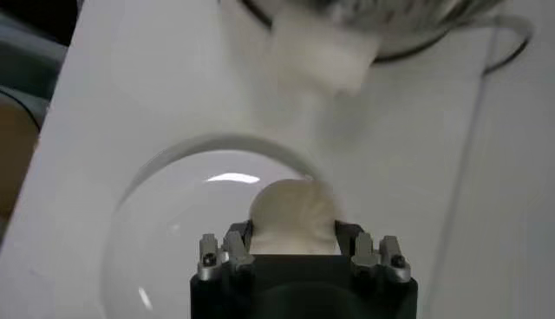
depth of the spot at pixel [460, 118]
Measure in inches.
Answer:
Maybe 18.8 inches.
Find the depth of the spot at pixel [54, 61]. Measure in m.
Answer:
Somewhere near 0.830 meters.
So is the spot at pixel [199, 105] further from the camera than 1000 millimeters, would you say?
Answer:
No
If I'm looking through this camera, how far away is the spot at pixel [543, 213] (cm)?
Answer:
Close to 51.1 centimeters.
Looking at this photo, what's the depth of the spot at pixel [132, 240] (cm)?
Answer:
I'd estimate 38.3 centimeters.
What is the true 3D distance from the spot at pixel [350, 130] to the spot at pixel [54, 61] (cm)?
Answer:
90.3 centimeters or so.
